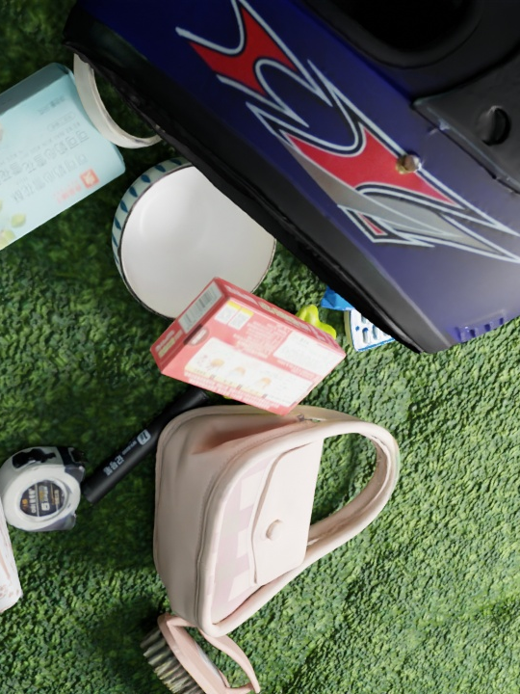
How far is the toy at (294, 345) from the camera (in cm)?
73.2
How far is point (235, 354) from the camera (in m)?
0.652
